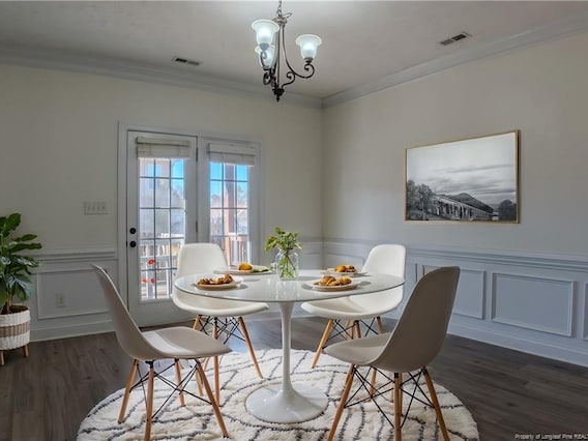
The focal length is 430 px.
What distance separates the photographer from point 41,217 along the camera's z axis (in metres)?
3.69

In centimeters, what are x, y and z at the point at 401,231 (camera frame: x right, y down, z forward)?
(109, 11, 432)

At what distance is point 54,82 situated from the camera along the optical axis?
12.3 feet

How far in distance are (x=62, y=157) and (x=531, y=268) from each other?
13.2 feet

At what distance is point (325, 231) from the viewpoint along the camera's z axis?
5300 mm

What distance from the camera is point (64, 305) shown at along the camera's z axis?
3792 millimetres

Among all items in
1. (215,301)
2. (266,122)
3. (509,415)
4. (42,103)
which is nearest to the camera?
(509,415)

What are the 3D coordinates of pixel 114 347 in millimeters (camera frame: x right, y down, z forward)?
(-1473, 1040, 3498)

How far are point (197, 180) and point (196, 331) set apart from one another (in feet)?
7.72

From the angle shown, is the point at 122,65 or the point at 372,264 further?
the point at 122,65

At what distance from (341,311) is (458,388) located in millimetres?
861

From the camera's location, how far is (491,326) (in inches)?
141

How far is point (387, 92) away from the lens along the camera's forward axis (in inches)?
175

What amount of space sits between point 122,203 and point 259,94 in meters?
1.90

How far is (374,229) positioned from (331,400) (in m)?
2.44

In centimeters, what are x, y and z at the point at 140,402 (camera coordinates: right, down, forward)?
(-87, 103, 243)

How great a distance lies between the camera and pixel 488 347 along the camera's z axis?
3476mm

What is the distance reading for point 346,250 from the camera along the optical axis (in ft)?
16.3

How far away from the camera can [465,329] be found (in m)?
3.76

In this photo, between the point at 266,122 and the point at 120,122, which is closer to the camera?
the point at 120,122

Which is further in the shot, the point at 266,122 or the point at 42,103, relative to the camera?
the point at 266,122

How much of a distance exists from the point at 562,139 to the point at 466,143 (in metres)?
0.76

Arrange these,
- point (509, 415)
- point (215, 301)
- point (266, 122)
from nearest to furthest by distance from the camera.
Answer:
point (509, 415), point (215, 301), point (266, 122)
